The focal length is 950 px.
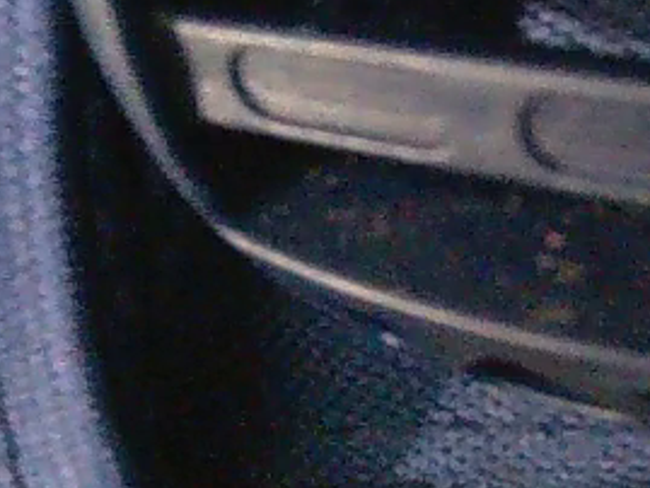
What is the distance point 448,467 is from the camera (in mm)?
60

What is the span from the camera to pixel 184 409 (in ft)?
0.21

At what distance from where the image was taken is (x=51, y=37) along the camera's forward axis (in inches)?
1.99

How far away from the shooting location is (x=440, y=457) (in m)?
0.06

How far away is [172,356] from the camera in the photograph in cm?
6.2

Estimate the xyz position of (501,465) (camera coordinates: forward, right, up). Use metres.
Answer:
(0.058, 0.011, -0.014)

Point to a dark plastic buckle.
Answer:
[552, 131]

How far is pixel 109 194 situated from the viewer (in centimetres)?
5.6

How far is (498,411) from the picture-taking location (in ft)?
0.18

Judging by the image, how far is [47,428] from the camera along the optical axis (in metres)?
0.06
